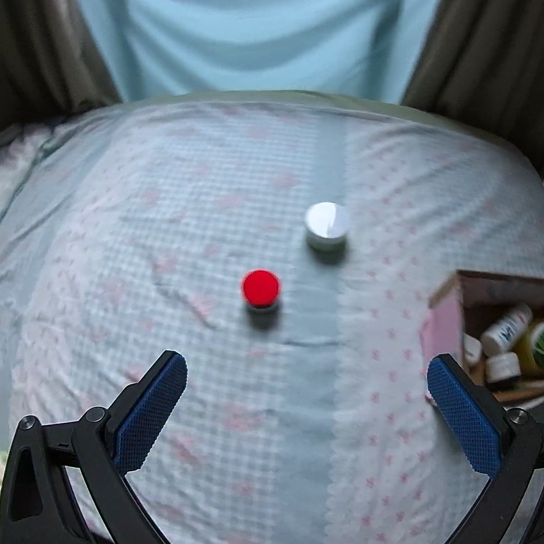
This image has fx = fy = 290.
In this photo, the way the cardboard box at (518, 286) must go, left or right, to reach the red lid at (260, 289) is left.
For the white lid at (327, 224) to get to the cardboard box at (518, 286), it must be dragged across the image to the right.
